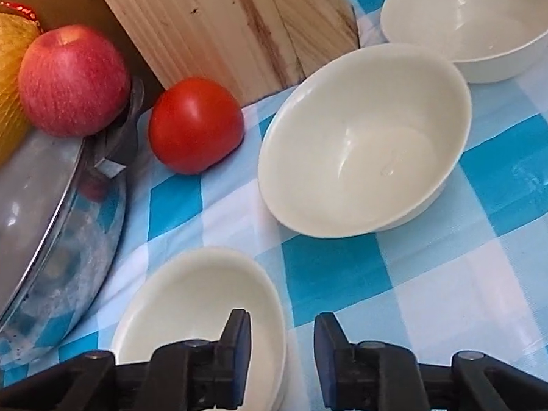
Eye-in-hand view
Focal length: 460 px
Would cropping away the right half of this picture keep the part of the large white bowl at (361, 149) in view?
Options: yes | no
no
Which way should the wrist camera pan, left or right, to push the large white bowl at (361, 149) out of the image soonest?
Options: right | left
left
